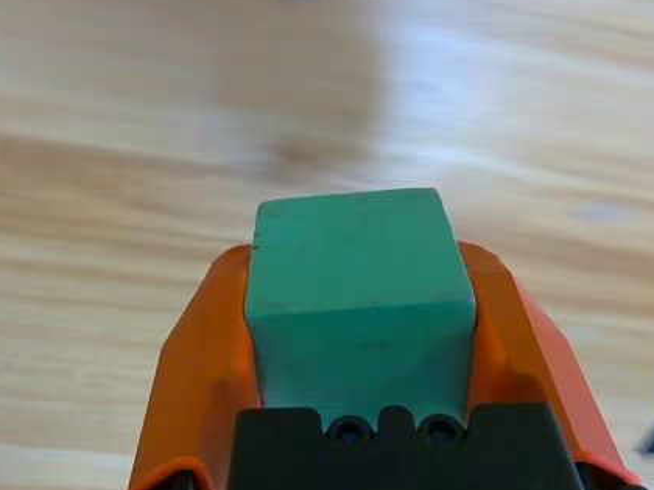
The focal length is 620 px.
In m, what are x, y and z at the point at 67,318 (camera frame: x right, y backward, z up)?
(-0.091, -0.213, -0.026)

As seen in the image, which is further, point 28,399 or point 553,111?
point 28,399

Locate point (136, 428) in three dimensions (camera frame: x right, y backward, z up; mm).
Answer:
(-77, -247, -74)

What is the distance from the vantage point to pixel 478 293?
117 millimetres

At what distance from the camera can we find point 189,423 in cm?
9.2

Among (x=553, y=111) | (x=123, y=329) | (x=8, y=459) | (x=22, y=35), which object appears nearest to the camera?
(x=22, y=35)

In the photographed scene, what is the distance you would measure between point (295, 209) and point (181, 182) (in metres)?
0.067

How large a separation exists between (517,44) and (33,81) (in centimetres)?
13.6

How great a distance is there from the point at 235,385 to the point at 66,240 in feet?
0.393

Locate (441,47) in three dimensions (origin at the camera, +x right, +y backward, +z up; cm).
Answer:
(3.2, -17.1, 5.6)

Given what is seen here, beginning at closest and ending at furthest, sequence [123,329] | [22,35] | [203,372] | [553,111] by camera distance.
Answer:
[203,372] < [22,35] < [553,111] < [123,329]

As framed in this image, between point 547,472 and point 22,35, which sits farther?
point 22,35

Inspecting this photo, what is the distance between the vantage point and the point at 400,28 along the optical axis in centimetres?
16.7

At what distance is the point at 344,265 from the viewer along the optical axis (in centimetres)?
12.0

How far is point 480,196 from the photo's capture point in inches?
7.85

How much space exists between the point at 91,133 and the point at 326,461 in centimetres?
13.7

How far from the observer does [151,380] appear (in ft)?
0.764

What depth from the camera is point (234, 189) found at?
191 millimetres

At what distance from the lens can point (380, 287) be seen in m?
0.115

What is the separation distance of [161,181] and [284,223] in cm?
7.1

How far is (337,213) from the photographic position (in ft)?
0.432

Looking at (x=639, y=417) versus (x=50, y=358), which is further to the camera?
(x=639, y=417)

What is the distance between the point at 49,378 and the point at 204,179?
105 millimetres
